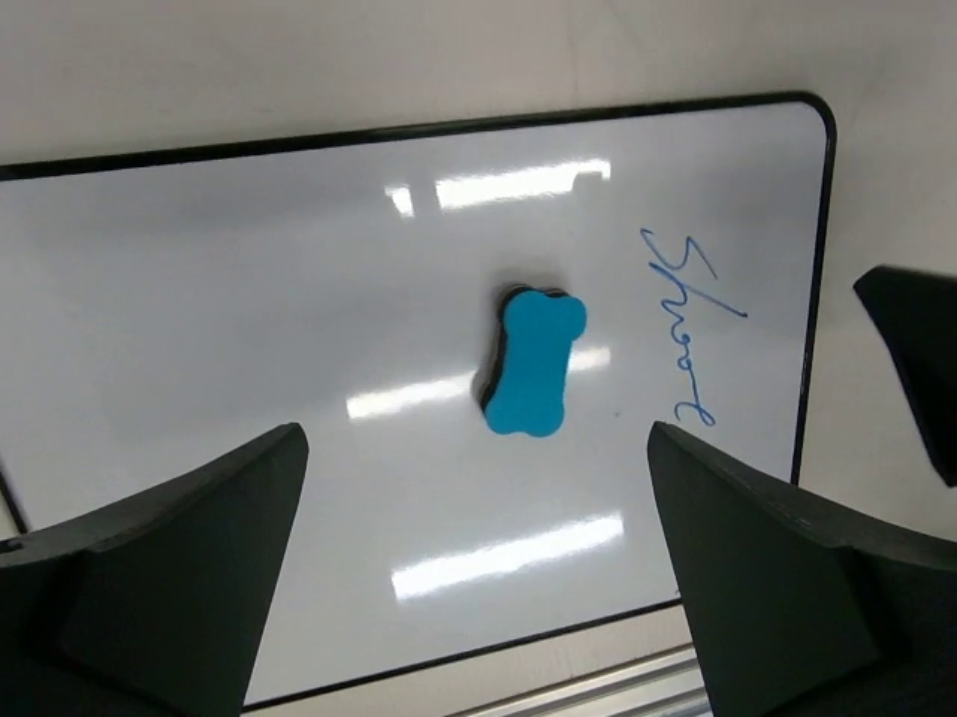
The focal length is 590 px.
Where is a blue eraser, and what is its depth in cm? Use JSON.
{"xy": [540, 321], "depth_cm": 27.2}
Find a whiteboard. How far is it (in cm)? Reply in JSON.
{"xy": [201, 298], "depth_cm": 25.7}
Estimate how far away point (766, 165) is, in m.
0.291
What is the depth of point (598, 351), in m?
0.304
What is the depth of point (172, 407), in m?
0.269
